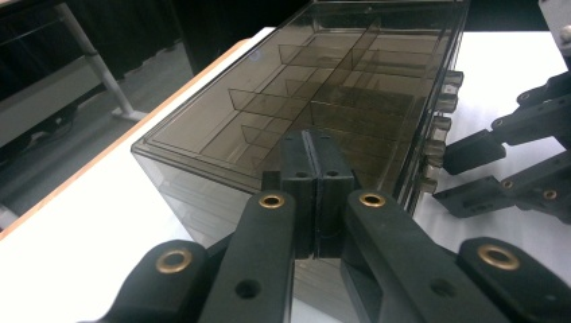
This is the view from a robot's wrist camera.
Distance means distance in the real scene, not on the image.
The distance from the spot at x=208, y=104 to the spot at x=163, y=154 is 6.0cm.
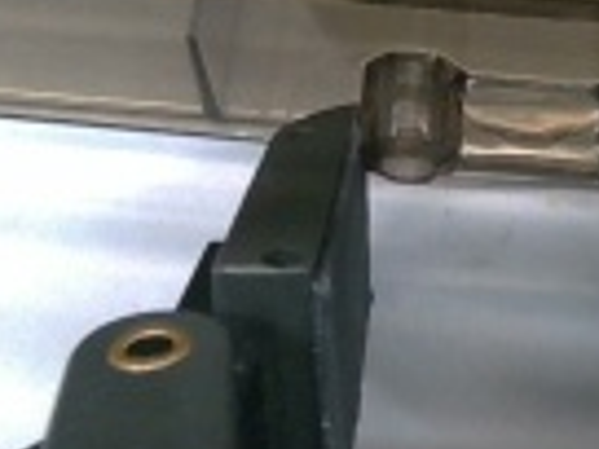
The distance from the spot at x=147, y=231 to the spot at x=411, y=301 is 3.2cm.
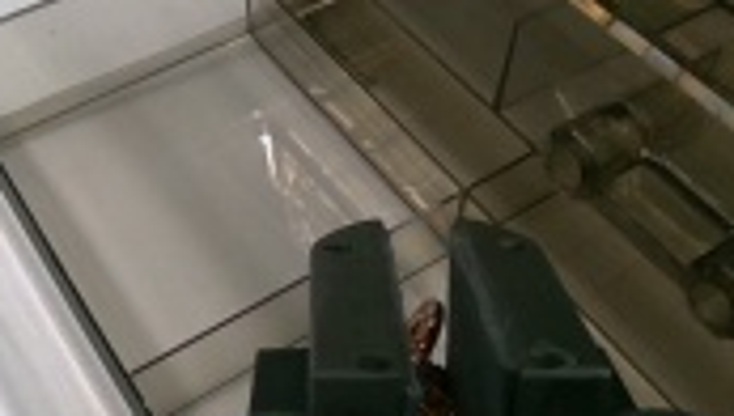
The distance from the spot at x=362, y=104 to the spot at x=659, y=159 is 8.1cm.
